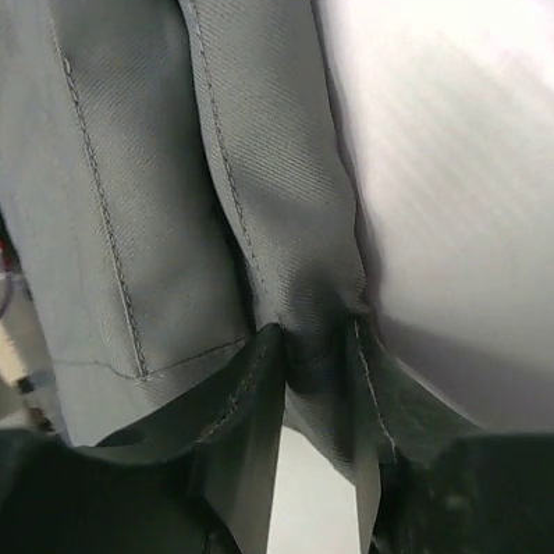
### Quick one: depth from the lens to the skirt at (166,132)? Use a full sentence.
From where the picture was taken, the skirt at (166,132) is about 5.4 inches away.

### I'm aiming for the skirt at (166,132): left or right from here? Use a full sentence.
Relative to the end effector, the skirt at (166,132) falls on the left.

